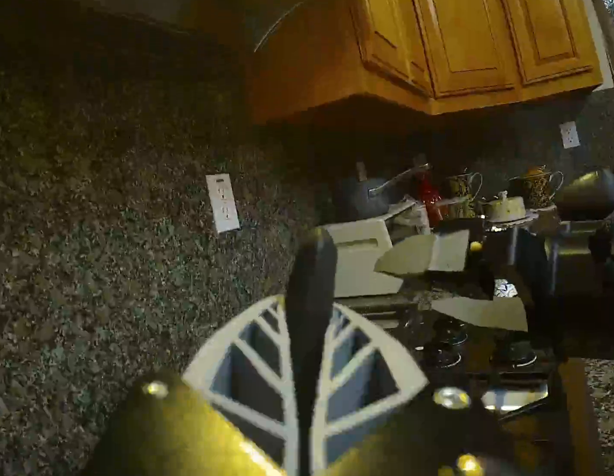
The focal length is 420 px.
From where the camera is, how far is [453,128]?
1.912 metres

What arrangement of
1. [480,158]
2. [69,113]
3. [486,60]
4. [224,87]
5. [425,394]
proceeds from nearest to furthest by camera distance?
1. [425,394]
2. [69,113]
3. [224,87]
4. [486,60]
5. [480,158]

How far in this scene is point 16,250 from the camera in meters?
0.466

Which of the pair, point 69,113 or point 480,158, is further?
point 480,158

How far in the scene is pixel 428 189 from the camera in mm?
1828

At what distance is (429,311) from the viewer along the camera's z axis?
31.80 inches

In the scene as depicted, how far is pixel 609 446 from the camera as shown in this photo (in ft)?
1.179

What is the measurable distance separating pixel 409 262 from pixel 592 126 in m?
1.968

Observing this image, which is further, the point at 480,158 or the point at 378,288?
the point at 480,158

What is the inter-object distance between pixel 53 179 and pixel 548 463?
62.6cm

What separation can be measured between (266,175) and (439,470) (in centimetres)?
91.3

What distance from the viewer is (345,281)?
105.5 centimetres

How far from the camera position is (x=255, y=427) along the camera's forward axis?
78 millimetres

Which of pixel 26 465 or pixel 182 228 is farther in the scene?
pixel 182 228

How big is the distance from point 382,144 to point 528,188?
0.661m

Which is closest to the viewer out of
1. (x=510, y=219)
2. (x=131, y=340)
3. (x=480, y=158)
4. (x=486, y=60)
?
(x=131, y=340)

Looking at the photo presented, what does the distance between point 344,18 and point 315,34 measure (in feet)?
0.224

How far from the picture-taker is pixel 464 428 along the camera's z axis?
0.073 m

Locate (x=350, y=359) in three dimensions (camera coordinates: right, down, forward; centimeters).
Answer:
(1.1, 3.0, 10.4)

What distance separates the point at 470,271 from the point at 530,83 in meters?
1.606

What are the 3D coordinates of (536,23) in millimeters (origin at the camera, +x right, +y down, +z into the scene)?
(897, -821, 1463)

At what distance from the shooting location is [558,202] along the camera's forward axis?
0.256 meters

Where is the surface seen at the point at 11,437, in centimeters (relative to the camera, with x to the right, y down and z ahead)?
(-33.2, 23.1, 43.1)
